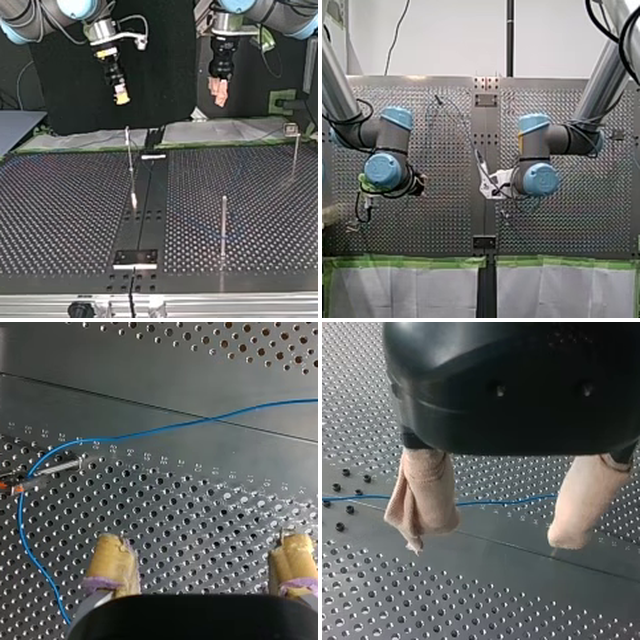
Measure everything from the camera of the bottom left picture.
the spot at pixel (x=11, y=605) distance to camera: 52.0 centimeters.
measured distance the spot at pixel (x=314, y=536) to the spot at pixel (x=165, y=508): 17.5 centimeters.
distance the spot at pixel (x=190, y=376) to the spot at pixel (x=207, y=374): 1.9 centimeters.
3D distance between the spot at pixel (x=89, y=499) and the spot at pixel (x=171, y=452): 11.5 centimeters.
